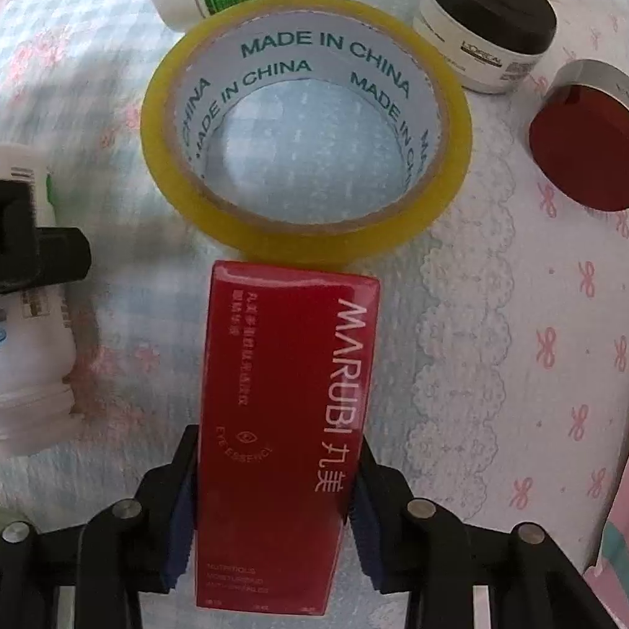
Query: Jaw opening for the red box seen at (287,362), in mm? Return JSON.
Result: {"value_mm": 40}
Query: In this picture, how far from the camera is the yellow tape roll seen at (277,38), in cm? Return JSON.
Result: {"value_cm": 9.6}
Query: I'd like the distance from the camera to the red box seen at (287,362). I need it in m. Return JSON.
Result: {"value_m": 0.089}
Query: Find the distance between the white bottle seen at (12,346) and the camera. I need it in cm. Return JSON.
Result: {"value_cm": 10.0}
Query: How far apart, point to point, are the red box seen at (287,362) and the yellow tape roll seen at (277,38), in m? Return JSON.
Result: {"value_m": 0.104}
